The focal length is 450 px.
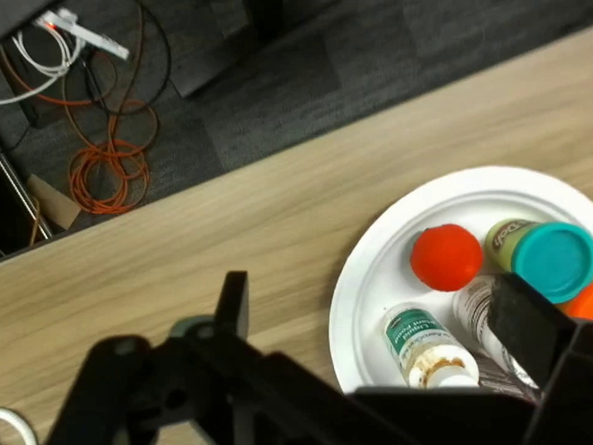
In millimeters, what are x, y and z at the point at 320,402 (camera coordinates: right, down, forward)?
(4, 33, 84)

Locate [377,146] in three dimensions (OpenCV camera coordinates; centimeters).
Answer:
(5.6, -5.3, 31.9)

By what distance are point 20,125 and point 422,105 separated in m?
1.43

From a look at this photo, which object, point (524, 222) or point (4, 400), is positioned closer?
point (524, 222)

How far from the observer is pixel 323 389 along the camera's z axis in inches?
3.47

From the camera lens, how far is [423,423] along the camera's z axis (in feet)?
0.29

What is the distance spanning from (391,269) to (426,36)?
4.041 feet

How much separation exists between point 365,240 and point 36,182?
1400 mm

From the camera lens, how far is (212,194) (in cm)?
32.2

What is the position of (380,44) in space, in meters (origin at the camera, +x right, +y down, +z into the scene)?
(0.251, -0.533, 1.364)

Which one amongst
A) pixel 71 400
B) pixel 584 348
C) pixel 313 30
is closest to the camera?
pixel 71 400

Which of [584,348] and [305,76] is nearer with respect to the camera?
[584,348]

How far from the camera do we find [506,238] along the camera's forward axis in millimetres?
296

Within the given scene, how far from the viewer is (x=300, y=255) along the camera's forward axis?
1.086 ft

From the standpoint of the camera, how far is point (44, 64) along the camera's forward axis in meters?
1.34

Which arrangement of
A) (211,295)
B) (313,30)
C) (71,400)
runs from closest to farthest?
(71,400) < (211,295) < (313,30)

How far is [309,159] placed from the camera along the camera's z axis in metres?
0.32

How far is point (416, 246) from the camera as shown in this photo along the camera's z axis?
0.984 ft

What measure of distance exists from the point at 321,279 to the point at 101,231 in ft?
0.54

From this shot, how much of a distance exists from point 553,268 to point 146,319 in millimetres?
277

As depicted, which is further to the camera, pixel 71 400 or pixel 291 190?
pixel 291 190

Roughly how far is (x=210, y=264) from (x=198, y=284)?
0.060 feet

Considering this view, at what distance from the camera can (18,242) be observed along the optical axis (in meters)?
1.31
